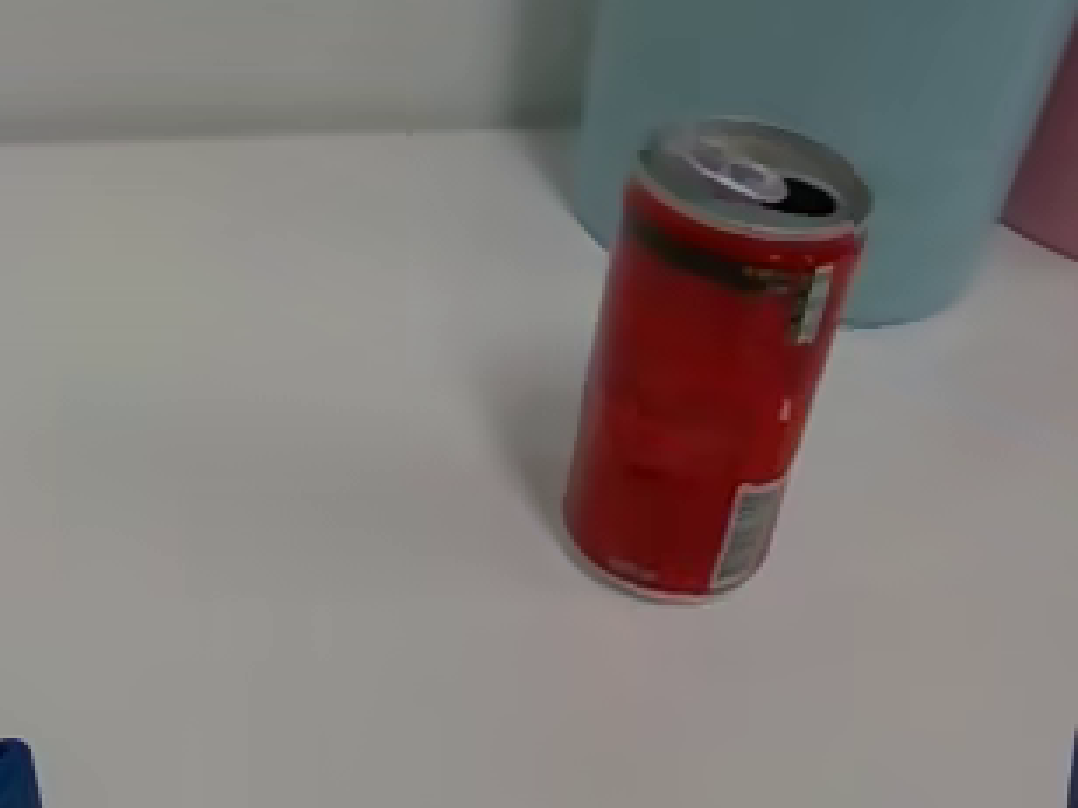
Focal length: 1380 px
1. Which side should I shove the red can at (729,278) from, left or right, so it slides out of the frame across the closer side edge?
Left
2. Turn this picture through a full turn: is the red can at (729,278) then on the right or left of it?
Right
